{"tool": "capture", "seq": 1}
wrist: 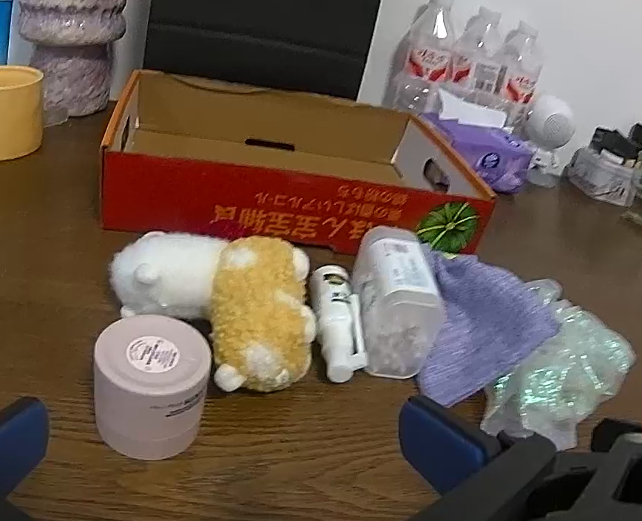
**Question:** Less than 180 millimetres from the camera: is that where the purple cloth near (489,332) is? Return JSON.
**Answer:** {"result": false}

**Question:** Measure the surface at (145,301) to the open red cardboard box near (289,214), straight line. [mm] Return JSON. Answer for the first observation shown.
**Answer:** {"result_mm": 154}

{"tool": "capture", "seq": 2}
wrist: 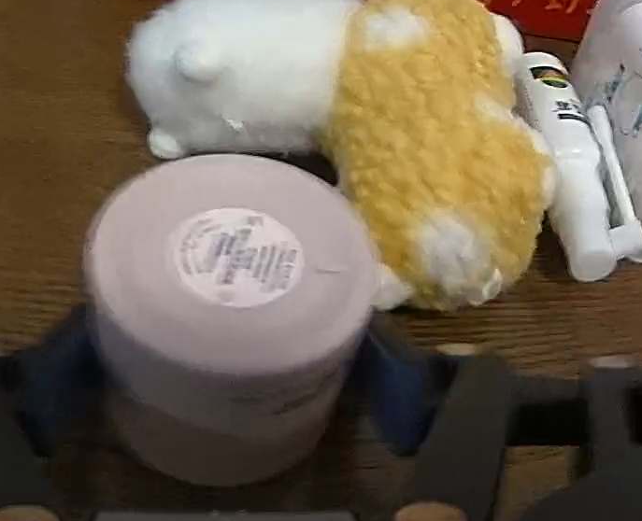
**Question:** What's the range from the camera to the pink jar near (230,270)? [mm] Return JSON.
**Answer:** {"result_mm": 124}

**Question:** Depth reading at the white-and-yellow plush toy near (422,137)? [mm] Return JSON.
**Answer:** {"result_mm": 168}

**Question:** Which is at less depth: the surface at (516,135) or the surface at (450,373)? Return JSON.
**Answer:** {"result": "surface at (450,373)"}

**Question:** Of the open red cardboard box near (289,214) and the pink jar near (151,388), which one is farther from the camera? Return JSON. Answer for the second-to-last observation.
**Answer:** {"result": "open red cardboard box"}

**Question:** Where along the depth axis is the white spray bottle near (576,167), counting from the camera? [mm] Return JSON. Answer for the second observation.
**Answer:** {"result_mm": 208}

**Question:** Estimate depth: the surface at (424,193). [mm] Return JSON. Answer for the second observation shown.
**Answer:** {"result_mm": 164}

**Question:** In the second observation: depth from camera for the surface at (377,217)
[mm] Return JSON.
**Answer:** {"result_mm": 168}

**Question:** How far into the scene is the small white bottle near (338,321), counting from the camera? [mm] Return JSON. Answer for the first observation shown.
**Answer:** {"result_mm": 343}

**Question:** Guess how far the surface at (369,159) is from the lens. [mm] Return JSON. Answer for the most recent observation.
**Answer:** {"result_mm": 174}

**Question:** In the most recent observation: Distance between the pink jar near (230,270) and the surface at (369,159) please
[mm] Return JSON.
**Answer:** {"result_mm": 63}

